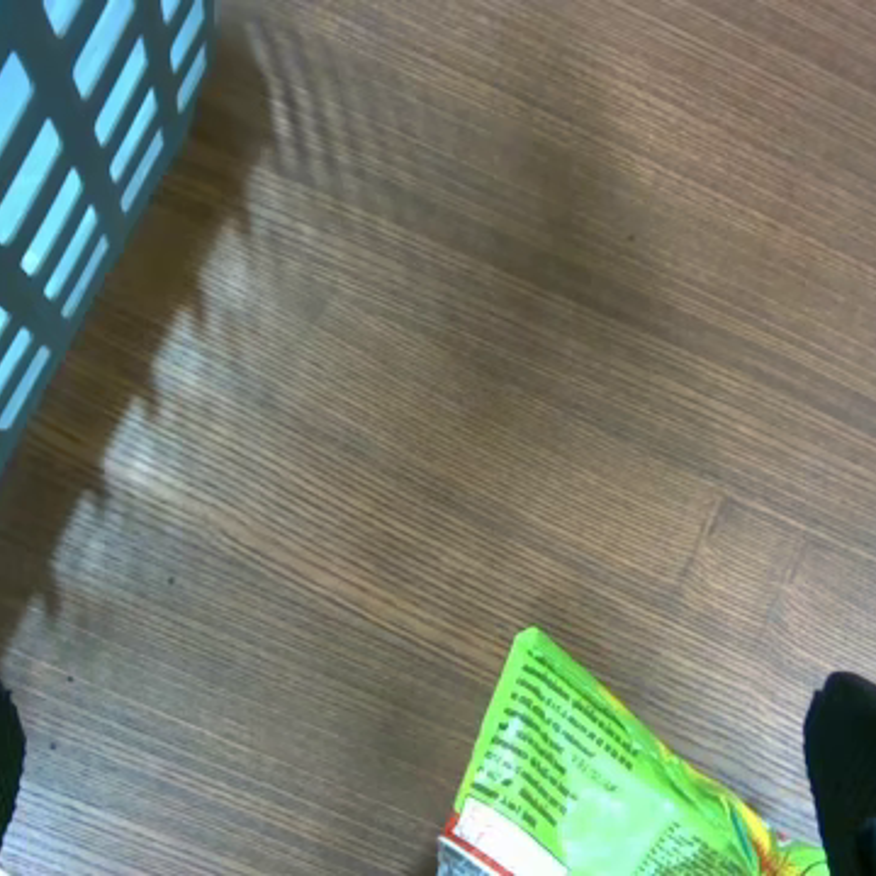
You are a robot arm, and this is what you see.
depth of the green packet:
25.1 cm.
the green packet sideways distance from gripper:
Right by 5.2 cm.
wrist frame vert delta from the tool axis to the green packet:
Down by 14.1 cm.
